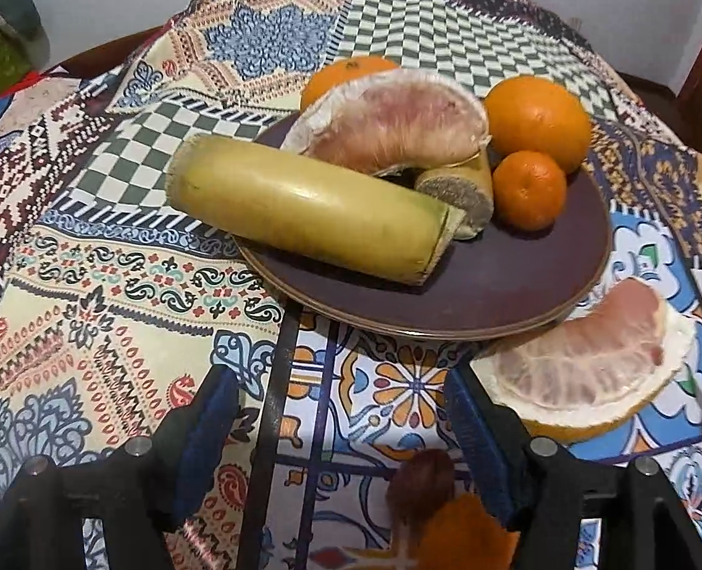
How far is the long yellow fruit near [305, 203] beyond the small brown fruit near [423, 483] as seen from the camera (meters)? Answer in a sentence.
With the small brown fruit near [423, 483] set to zero depth, the long yellow fruit near [305, 203] sits at 0.022m.
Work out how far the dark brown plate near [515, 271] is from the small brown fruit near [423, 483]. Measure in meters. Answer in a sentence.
The real-world distance between the dark brown plate near [515, 271] and the small brown fruit near [423, 483] is approximately 0.097m.
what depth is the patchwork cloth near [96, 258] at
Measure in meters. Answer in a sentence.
The patchwork cloth near [96, 258] has a depth from the camera of 0.151m.
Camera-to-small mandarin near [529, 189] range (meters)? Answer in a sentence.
The distance between the lens and the small mandarin near [529, 189] is 0.150m.
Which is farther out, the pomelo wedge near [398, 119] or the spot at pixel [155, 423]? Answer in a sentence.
Ranking the pomelo wedge near [398, 119] and the spot at pixel [155, 423] by depth, the farther comes out as the pomelo wedge near [398, 119].
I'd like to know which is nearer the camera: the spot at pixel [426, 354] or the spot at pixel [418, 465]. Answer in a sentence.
Comparing how far the spot at pixel [426, 354] and the spot at pixel [418, 465] are from the camera, the nearer is the spot at pixel [418, 465].
